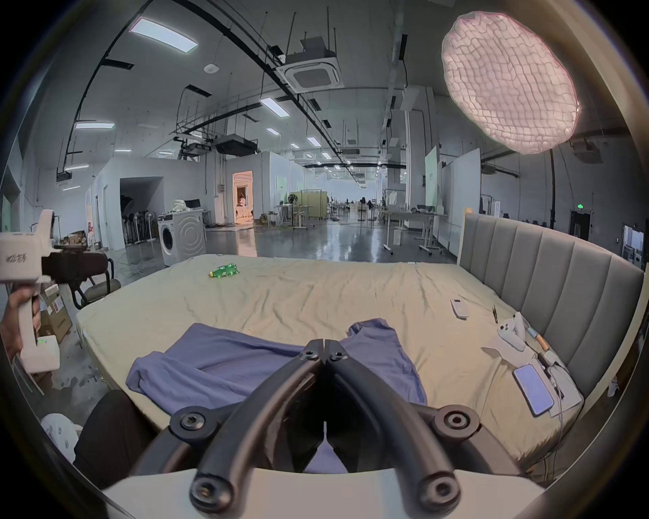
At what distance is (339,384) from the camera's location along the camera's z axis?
73mm

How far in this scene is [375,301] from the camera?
71.5 centimetres

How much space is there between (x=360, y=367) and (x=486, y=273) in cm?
105.5

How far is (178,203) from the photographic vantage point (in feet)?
7.949

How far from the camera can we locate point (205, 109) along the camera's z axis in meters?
4.801

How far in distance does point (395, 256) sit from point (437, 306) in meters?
2.533

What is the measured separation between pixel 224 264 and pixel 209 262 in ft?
0.460

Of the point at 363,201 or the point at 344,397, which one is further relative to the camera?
the point at 363,201

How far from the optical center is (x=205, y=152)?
6.019 m

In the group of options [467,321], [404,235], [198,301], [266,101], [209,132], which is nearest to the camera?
[467,321]

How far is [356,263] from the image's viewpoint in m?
1.182

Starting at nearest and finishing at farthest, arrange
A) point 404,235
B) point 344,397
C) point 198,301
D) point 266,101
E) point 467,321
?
point 344,397 < point 467,321 < point 198,301 < point 266,101 < point 404,235

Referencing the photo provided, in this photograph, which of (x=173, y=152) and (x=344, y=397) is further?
(x=173, y=152)

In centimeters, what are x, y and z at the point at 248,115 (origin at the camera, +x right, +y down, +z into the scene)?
(-300.2, -567.1, 578.4)

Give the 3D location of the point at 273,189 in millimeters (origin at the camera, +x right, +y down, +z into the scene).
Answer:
(-1968, -2696, 6852)

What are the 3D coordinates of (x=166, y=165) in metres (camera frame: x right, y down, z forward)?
(-5.839, -3.476, 4.904)

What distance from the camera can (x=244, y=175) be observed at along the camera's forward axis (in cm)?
697.8

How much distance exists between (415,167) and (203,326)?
20.967ft

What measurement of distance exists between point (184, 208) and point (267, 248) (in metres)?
1.807

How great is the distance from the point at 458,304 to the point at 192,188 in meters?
8.670

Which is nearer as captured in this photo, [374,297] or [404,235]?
[374,297]

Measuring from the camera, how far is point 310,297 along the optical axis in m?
0.759

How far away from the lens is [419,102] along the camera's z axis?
4355mm
